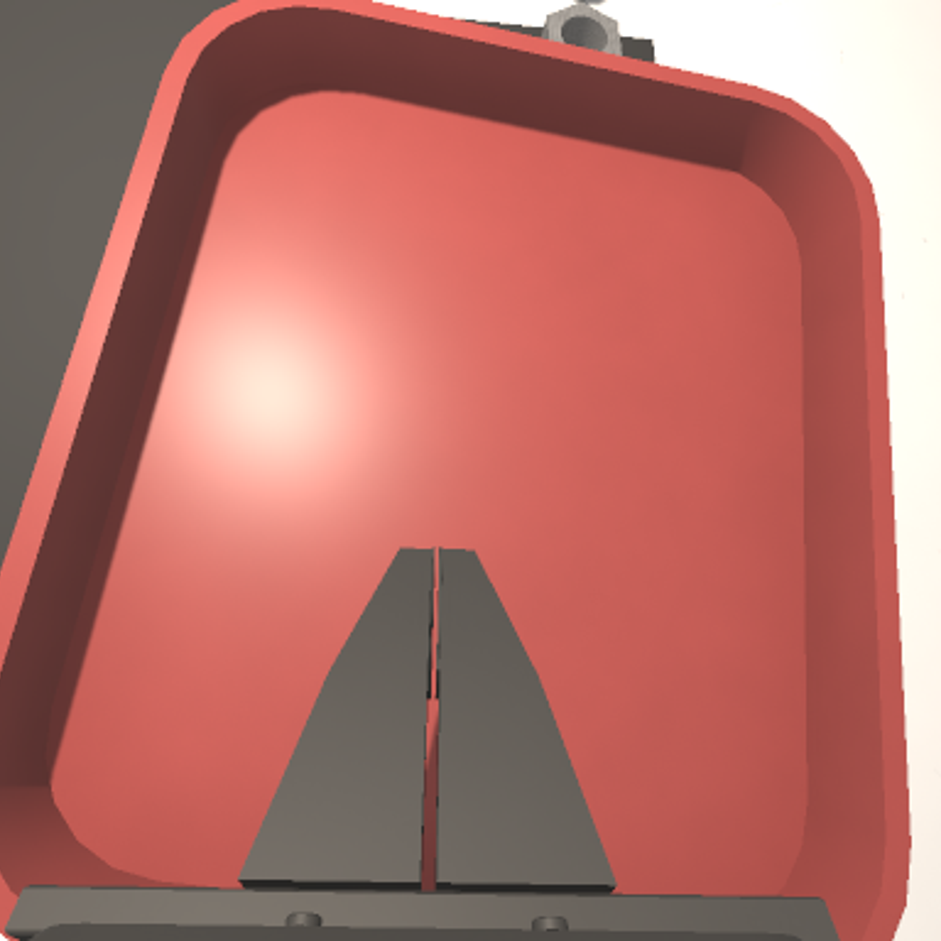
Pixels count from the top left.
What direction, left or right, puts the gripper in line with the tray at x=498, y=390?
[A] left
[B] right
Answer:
[B]
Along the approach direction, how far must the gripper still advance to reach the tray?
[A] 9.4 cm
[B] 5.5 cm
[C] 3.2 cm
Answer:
[A]
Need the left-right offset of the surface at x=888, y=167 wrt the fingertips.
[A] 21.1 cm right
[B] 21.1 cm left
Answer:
[A]
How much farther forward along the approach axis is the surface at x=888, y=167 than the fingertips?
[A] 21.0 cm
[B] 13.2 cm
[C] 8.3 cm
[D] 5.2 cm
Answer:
[A]
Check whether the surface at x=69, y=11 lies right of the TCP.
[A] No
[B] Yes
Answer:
[A]
